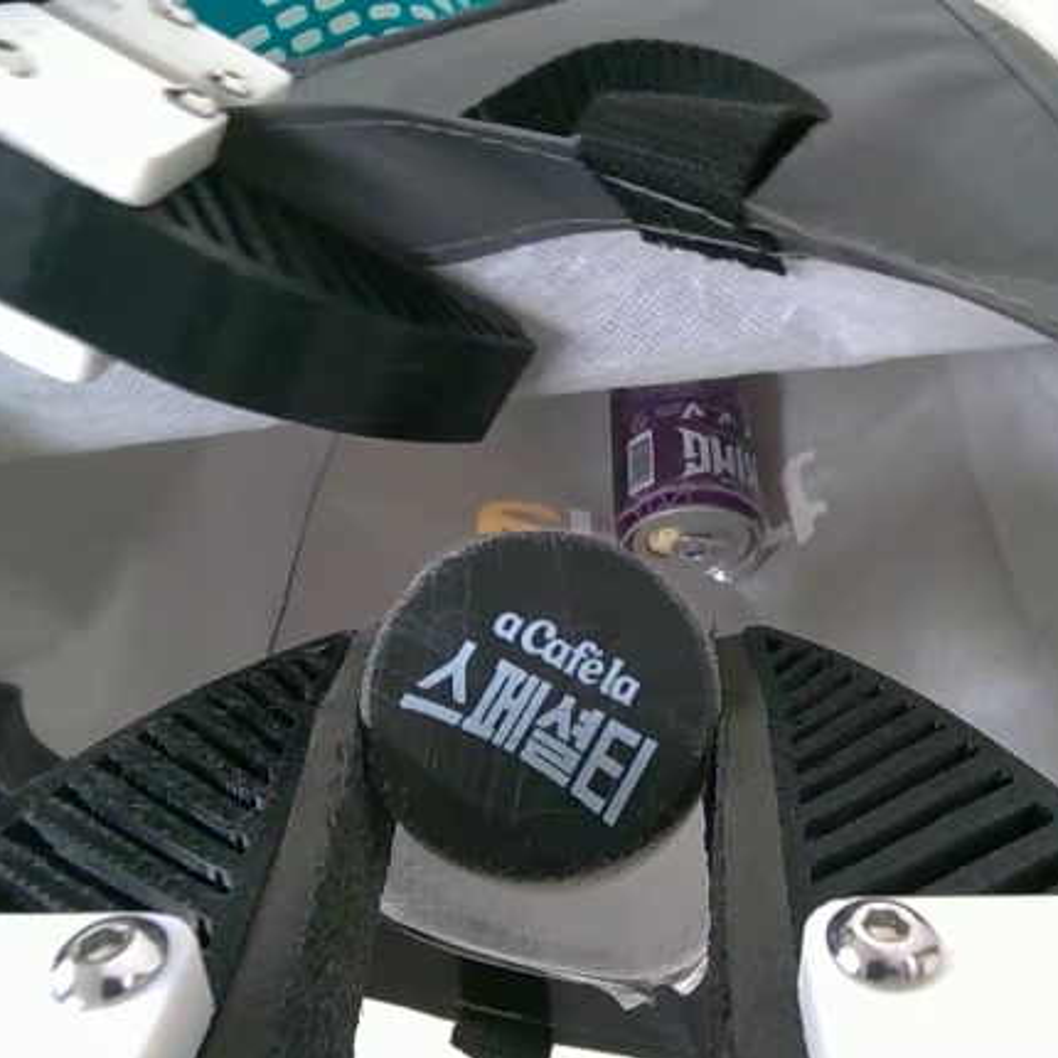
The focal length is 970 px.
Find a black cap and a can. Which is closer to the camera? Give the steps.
Black cap: at (540, 687), depth ~ 10.0 cm
Can: at (687, 490), depth ~ 35.4 cm
Comparison: 10.0 < 35.4
Answer: black cap
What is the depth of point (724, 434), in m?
0.370
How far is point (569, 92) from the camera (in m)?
0.213
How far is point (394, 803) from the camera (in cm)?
9.9
